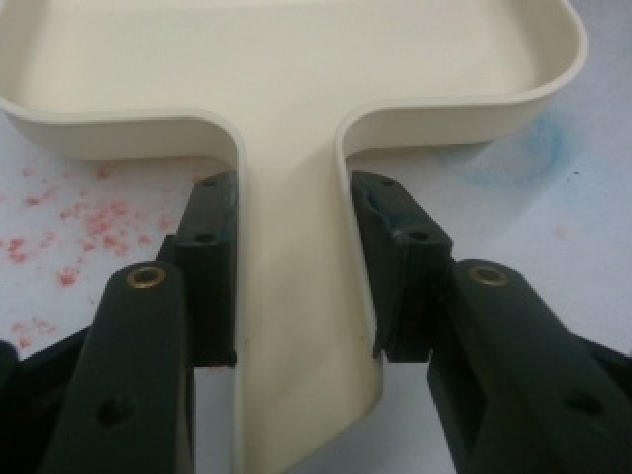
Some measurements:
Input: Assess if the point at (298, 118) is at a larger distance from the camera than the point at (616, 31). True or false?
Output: False.
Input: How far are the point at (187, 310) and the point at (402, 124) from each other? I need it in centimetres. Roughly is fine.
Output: ~7 centimeters.
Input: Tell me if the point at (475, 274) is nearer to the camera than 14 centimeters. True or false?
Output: True.
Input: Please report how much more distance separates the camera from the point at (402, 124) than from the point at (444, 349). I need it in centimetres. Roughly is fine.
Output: ~4 centimeters.
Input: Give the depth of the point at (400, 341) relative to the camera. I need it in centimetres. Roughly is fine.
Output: ~8 centimeters.
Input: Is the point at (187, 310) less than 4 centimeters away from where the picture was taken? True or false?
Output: False.
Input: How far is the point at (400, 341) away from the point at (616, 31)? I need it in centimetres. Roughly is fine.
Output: ~16 centimeters.
